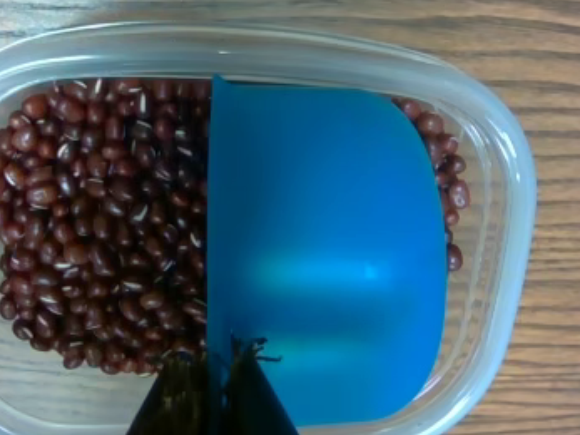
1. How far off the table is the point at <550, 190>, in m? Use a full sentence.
Relative to the table, the height of the point at <550, 190> is 0.000 m.
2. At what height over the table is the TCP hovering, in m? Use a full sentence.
The fingertips are 0.116 m off the table.
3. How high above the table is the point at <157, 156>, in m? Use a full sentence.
The point at <157, 156> is 0.057 m above the table.
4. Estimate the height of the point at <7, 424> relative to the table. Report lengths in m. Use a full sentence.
Relative to the table, the height of the point at <7, 424> is 0.069 m.
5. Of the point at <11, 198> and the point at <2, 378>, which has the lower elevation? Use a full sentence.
The one that's lower is the point at <2, 378>.
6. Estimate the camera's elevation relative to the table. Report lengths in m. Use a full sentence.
The camera is 0.195 m above the table.
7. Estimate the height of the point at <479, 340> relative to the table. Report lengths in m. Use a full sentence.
Measured up from the table, the point at <479, 340> is at 0.070 m.
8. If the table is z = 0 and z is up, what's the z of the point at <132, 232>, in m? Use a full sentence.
The point at <132, 232> is 0.055 m above the table.
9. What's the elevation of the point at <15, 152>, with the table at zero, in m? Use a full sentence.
Relative to the table, the height of the point at <15, 152> is 0.048 m.
